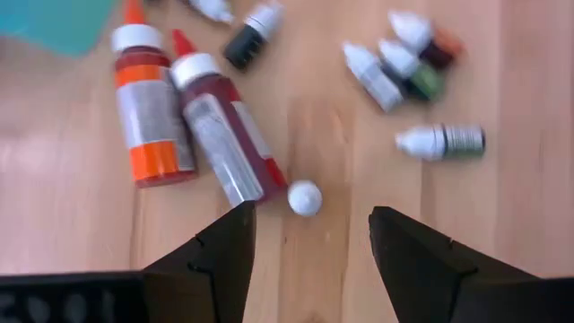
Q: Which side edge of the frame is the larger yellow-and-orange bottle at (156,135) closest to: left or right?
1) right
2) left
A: 2
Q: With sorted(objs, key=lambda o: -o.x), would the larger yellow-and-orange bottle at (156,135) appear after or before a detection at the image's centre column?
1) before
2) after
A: 2
